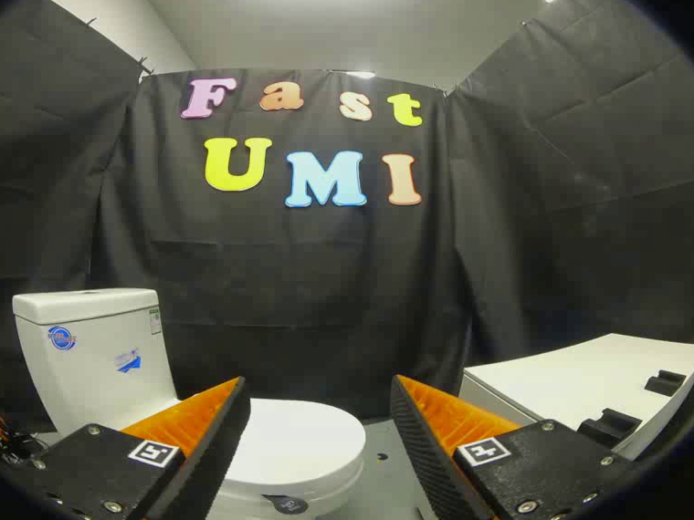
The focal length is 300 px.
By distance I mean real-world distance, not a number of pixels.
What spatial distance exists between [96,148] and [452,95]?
2.03 meters

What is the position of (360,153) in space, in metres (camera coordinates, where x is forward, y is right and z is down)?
(1.458, 0.075, -0.630)

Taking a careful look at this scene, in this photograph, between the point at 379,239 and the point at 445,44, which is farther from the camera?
the point at 445,44

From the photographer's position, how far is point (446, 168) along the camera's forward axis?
1441 mm

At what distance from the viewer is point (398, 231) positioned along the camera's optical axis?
1.40 meters

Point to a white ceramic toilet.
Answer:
(282, 463)

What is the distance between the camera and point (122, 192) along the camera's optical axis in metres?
1.10

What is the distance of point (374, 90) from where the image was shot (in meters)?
1.58

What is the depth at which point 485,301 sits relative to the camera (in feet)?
3.51

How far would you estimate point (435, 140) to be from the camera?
5.004 feet

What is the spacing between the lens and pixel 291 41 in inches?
87.19

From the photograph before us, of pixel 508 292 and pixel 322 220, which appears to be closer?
pixel 508 292

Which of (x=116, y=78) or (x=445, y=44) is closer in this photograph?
(x=116, y=78)

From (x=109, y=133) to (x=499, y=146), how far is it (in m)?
1.91

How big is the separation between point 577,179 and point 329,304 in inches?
44.52

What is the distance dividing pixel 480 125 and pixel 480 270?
33.59 inches

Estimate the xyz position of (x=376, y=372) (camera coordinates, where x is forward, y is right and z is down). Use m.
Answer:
(1.268, 0.141, 0.587)

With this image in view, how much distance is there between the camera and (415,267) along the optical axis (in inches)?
53.91
